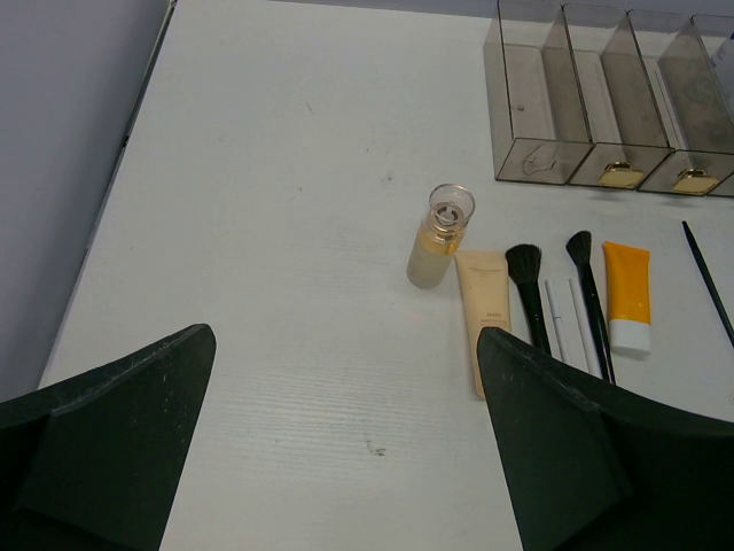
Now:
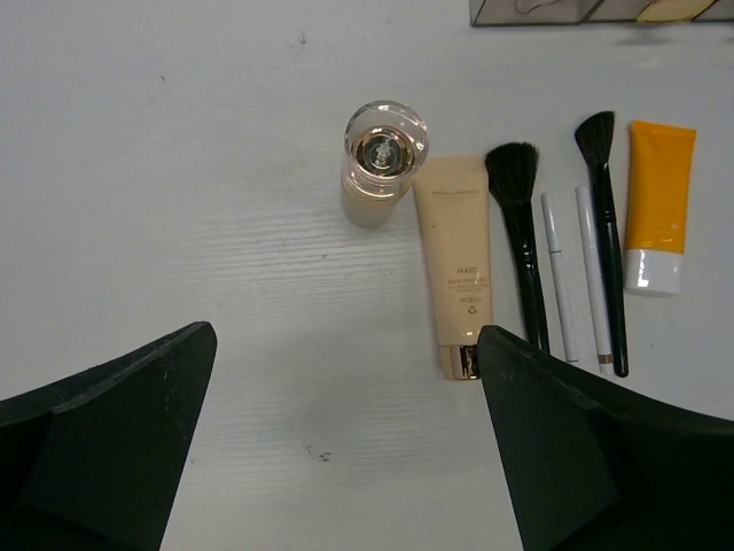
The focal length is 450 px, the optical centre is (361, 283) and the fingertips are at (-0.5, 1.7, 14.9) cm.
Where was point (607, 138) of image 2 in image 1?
[587, 246]
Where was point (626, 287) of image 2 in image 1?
[612, 346]
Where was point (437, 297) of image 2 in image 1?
[472, 332]
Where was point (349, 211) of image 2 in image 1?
[412, 272]
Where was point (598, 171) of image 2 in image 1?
[583, 269]
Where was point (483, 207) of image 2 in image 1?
[504, 280]
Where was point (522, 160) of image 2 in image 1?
[530, 254]
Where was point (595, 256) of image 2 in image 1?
[587, 324]
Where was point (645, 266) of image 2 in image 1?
[623, 331]
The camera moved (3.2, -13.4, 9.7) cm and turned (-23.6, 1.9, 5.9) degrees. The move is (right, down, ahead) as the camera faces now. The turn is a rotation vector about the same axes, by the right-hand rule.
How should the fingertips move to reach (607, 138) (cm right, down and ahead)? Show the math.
Same point in image 1: (587, 246)
Lens distortion: small
Corrected for the turn = (587, 246) rotated by (23.6, -1.9, -5.9) degrees = (583, 16)
Parallax in y = 16 - 138 = -122 px
Pixels from centre = 16 - 283 = -267 px
Depth = (focal length * move down - pixels from centre * move ahead) / parallax = (450 * (-13.4) - (-267) * 9.7) / (-122) = (-6030 - (-2589.9)) / (-122) = -3440.1 / (-122) = 28.2 cm
Right of the camera ~ 15.6 cm
Down from the camera ~ -9.2 cm
From the fingertips = (right, down, depth) - fingertips = (15.6, -9.2, 28.2) - (-0.5, 1.7, 14.9) = (16.1, -10.9, 13.3) cm
Is that point where the fingertips would close? no
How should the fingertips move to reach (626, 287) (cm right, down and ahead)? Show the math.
Same point in image 1: (612, 346)
Lens distortion: small
Corrected for the turn = (612, 346) rotated by (23.6, -1.9, -5.9) degrees = (598, 131)
Parallax in y = 131 - 287 = -156 px
Pixels from centre = 131 - 283 = -152 px
Depth = (focal length * move down - pixels from centre * move ahead) / parallax = (450 * (-13.4) - (-152) * 9.7) / (-156) = (-6030 - (-1474.4)) / (-156) = -4555.6 / (-156) = 29.2 cm
Right of the camera ~ 17.4 cm
Down from the camera ~ 0.3 cm
From the fingertips = (right, down, depth) - fingertips = (17.4, 0.3, 29.2) - (-0.5, 1.7, 14.9) = (17.9, -1.4, 14.3) cm
Is that point where the fingertips would close? no
